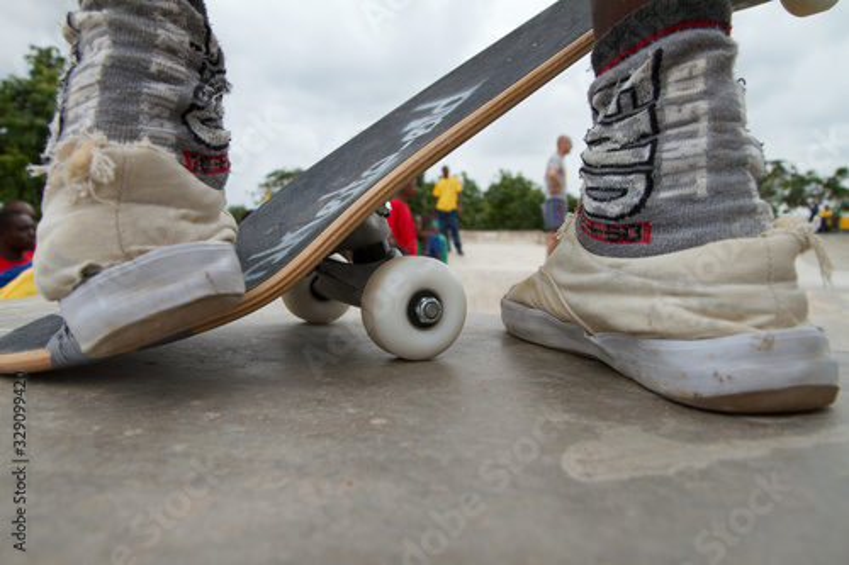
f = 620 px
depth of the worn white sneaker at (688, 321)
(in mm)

387 mm

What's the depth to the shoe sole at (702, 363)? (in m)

0.377 m

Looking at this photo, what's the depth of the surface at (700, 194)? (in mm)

413 mm

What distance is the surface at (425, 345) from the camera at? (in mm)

512 mm

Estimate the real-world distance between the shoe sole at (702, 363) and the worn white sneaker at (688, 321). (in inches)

1.1 in

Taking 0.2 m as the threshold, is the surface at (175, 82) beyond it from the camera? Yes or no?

yes

